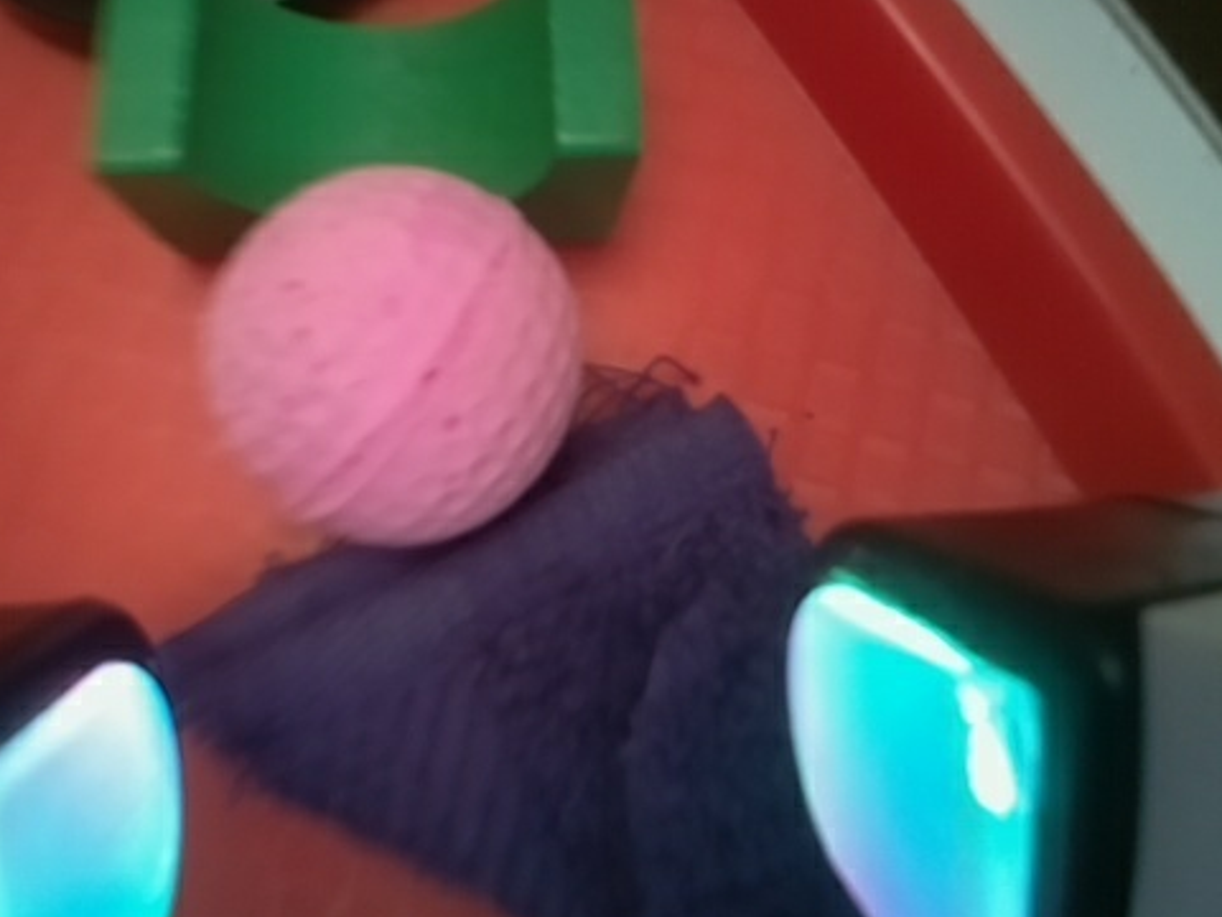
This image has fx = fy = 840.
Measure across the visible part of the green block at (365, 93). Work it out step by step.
Real size ≈ 6.4 cm
Opposite edges: (95, 103), (642, 83)
Apparent size = √((642 − 95)² + (103 − 83)²) = 547 px
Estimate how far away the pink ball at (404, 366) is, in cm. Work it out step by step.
Real size ≈ 4.1 cm
Opposite edges: (273, 209), (516, 501)
Apparent size = √((516 − 273)² + (501 − 209)²) = 380 px
Distance from the camera = focal length × real size ÷ apparent size = 840 × 4.1 ÷ 380 = 9.1 cm
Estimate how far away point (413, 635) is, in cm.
9.3
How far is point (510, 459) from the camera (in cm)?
8.7
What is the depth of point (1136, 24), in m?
0.128
